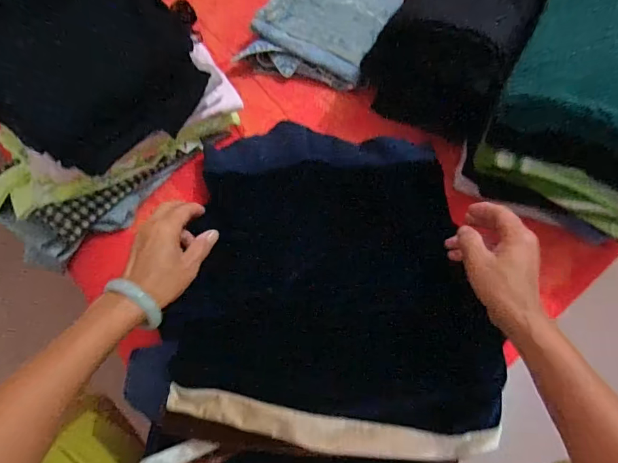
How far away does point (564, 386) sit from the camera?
32.5 centimetres

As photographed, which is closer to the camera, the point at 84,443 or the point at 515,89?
the point at 84,443

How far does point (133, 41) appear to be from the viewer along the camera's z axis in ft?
1.52

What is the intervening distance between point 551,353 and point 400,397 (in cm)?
18.6

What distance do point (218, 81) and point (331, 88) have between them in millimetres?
219

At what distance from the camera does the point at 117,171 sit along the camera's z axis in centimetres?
53.3

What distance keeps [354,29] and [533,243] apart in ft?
1.61

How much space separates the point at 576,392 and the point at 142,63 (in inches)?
20.78

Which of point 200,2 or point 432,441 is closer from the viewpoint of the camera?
point 432,441

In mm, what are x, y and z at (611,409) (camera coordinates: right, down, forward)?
(224, 132, 303)

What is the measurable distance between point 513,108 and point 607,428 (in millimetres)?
377

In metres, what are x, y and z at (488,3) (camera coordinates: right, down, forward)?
(0.249, -0.317, 0.590)

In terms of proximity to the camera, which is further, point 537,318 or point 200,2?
point 200,2

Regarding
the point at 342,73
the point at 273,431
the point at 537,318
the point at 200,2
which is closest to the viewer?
the point at 537,318

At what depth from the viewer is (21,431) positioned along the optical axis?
0.29 meters

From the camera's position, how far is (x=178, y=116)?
1.679ft

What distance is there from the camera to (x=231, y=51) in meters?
0.77

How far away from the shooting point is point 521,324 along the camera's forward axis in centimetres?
35.5

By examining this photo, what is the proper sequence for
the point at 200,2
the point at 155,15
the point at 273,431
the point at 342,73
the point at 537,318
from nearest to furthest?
the point at 537,318, the point at 273,431, the point at 155,15, the point at 342,73, the point at 200,2

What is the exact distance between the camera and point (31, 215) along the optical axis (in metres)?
0.51

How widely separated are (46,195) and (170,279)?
0.22 metres

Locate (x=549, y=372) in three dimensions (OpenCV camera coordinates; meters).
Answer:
(0.196, 0.115, 0.334)

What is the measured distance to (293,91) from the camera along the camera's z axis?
0.71 meters
